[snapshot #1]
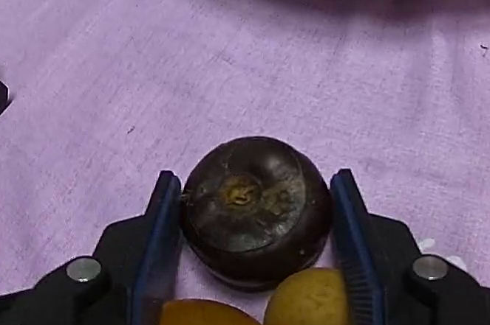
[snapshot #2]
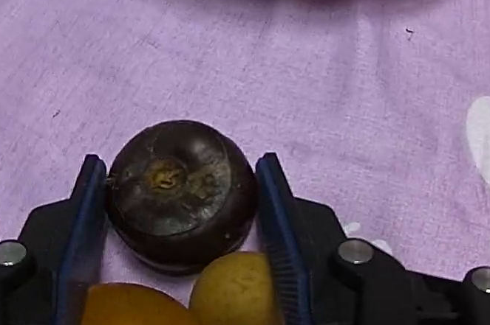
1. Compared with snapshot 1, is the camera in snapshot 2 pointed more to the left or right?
right
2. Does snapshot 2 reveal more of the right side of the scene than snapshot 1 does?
yes
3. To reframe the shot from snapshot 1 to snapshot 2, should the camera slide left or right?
right
